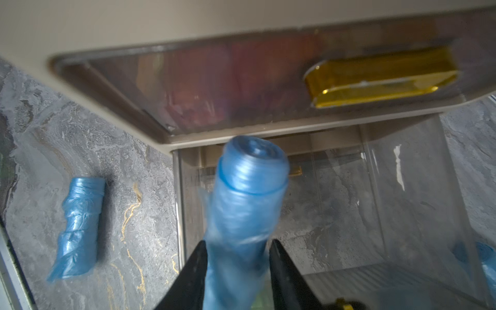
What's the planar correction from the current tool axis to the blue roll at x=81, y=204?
Left: 19.9 centimetres, down: 6.4 centimetres.
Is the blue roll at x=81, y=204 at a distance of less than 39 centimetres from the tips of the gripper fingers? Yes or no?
Yes.
